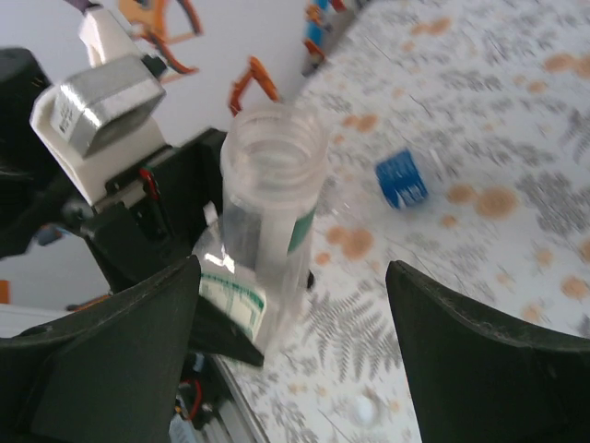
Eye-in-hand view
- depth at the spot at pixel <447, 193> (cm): 44.4
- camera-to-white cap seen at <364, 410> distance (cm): 38.0
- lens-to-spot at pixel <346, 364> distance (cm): 41.8
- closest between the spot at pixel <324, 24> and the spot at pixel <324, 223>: spot at pixel <324, 223>
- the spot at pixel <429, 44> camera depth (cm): 59.4
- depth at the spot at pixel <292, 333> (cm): 48.4
